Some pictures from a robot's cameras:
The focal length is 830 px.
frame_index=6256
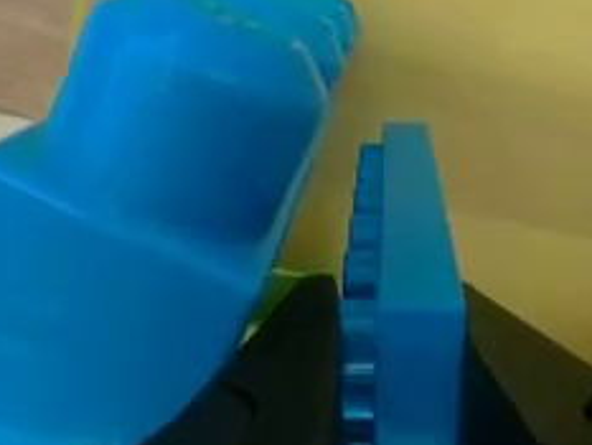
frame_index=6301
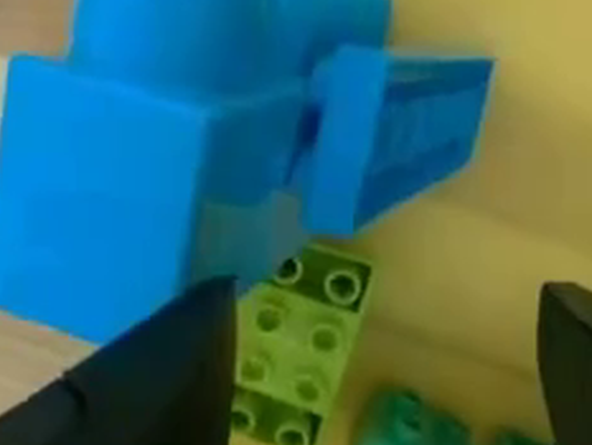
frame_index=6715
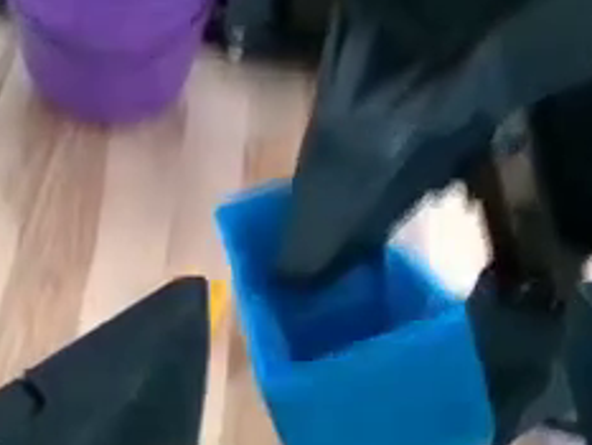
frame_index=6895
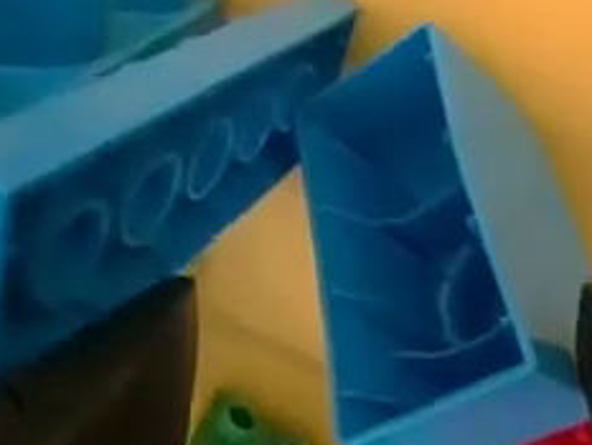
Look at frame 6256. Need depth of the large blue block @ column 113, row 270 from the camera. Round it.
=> Approximately 0.08 m.
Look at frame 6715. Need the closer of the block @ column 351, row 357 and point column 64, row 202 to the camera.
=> The block @ column 351, row 357.
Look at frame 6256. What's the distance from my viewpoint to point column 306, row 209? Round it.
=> Approximately 0.22 m.
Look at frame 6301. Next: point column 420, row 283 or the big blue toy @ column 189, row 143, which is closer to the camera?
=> The big blue toy @ column 189, row 143.
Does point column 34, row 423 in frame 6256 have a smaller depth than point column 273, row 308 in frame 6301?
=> Yep.
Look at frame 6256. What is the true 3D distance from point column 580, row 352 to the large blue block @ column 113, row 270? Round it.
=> Approximately 0.17 m.
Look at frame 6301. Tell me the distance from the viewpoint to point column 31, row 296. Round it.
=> Approximately 0.12 m.
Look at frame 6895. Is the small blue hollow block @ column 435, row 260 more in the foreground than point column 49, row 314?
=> Nope.
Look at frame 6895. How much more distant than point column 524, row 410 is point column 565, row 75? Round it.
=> Approximately 0.04 m.
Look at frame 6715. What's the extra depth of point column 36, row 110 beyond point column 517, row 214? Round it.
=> Approximately 0.37 m.
